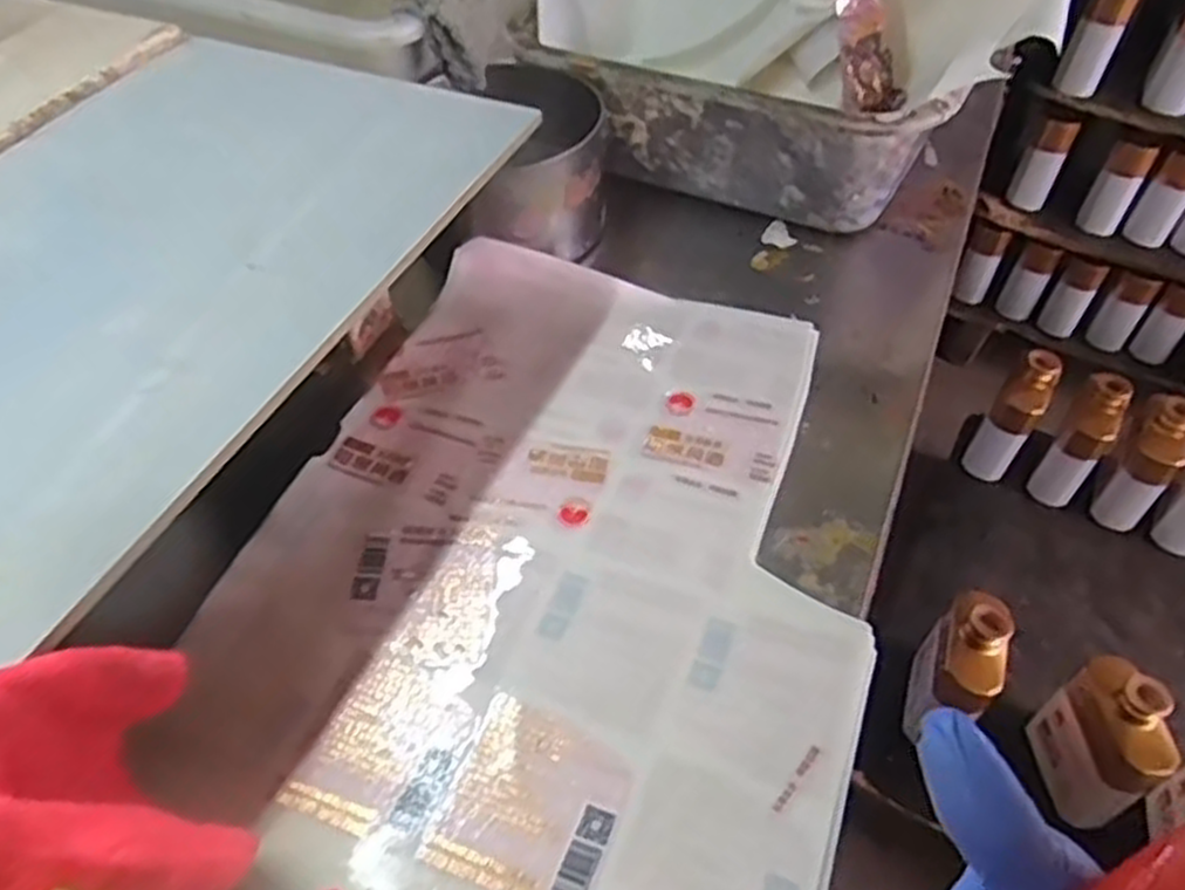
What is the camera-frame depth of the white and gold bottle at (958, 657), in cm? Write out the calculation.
Edge pixels: (996, 597), (914, 743)
Real size parallel to the image plane: about 16.4 cm
Size in pixels = sqrt((996 - 914)^2 + (743 - 597)^2) = 167 px
Focal length: about 900 px
Depth = focal length * real size / size in pixels = 900 * 16.4 / 167 = 88.4 cm
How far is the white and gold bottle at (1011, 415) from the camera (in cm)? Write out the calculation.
Edge pixels: (1053, 352), (974, 478)
Real size parallel to the image plane: about 18.1 cm
Size in pixels = sqrt((1053 - 974)^2 + (478 - 352)^2) = 149 px
Depth = focal length * real size / size in pixels = 900 * 18.1 / 149 = 109.3 cm
